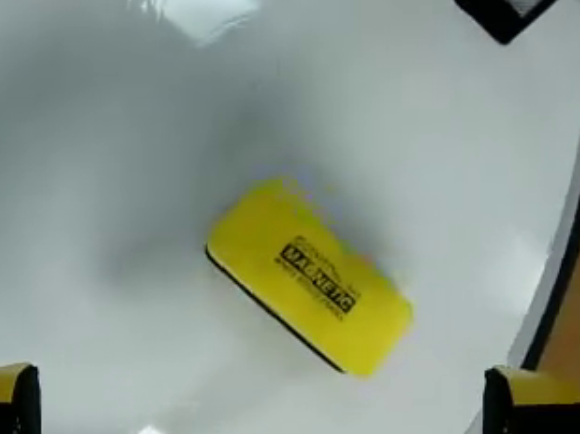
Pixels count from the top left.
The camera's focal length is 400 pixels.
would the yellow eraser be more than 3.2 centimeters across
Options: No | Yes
Yes

